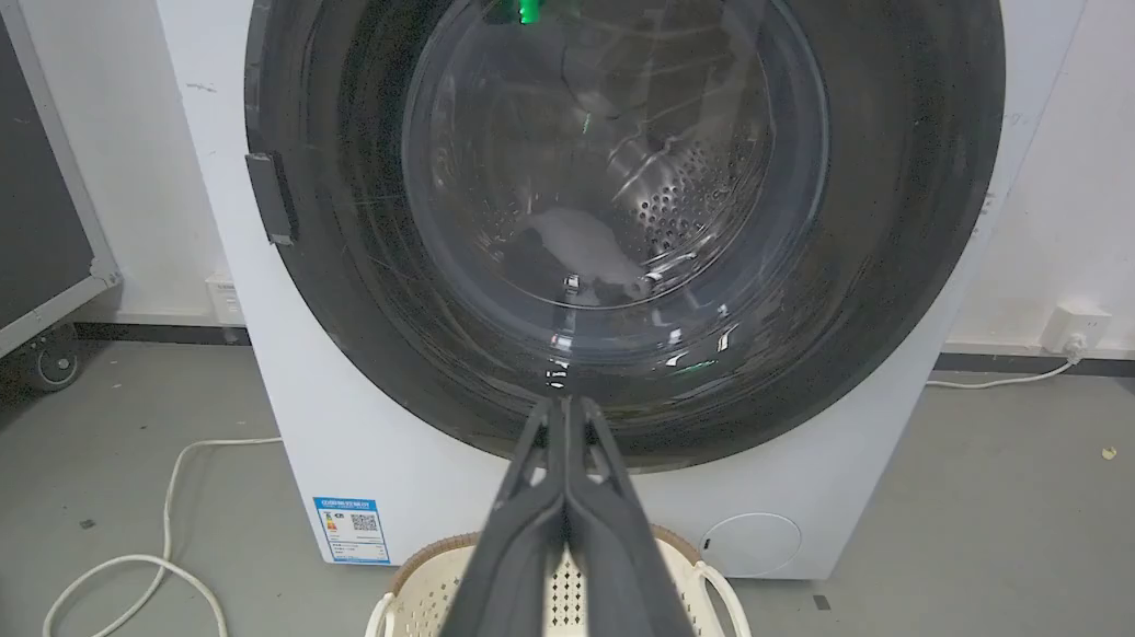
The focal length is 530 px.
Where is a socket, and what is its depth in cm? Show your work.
Position in the image: (1076, 319)
Opposite edges: (1047, 325), (1103, 335)
Size in pixels = √((1103 - 1047)² + (335 - 325)²) = 57 px
True size ≈ 10.9 cm
Depth = focal length · true size / size in pixels = 530 · 10.9 / 57 = 101.4 cm
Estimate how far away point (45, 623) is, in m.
0.591
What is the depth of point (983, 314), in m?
1.024
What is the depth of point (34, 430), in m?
0.880
